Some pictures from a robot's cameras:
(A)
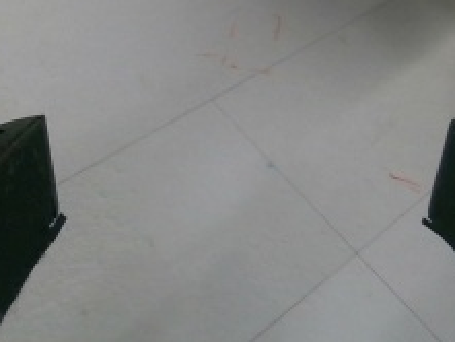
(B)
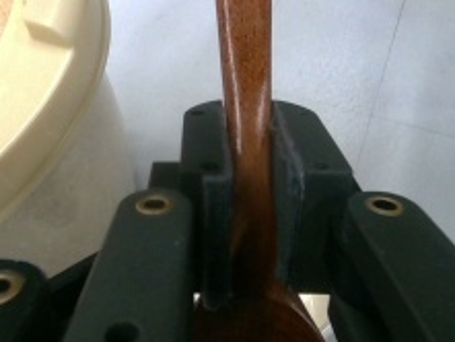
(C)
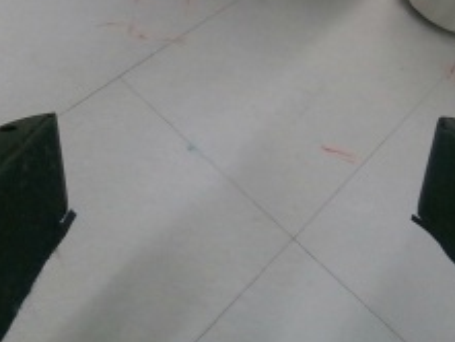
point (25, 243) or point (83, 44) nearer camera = point (25, 243)
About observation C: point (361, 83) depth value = 196 mm
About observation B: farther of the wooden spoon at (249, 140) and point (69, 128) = point (69, 128)
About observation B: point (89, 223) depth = 192 mm
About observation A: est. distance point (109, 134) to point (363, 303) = 121 mm
